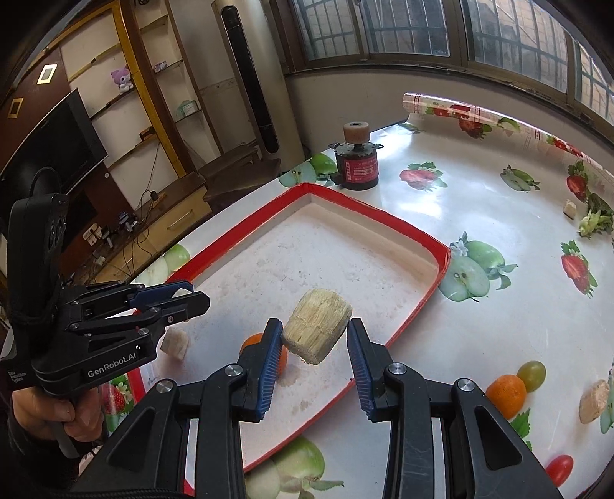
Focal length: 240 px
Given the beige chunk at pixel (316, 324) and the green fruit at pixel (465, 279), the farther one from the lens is the green fruit.
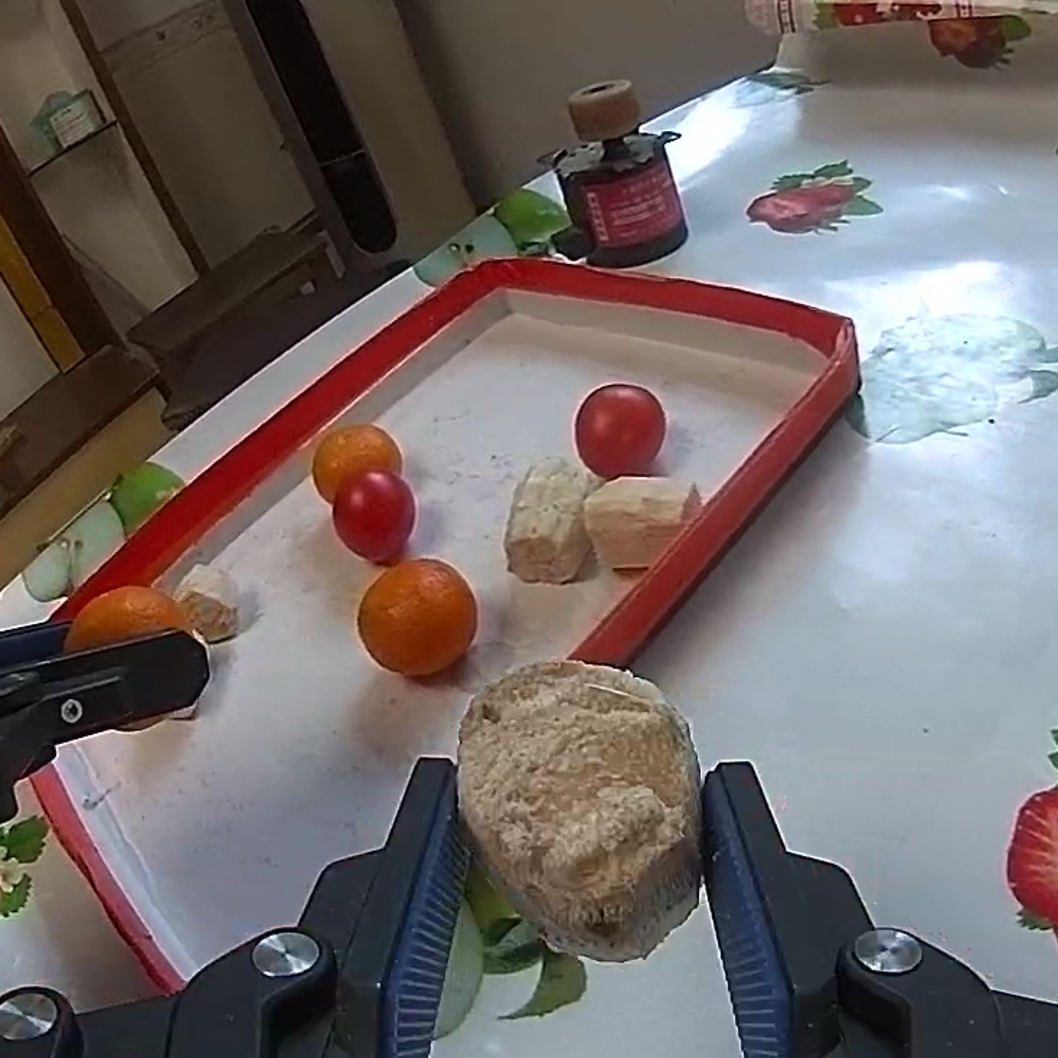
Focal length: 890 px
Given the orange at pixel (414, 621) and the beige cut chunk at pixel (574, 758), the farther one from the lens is the orange.
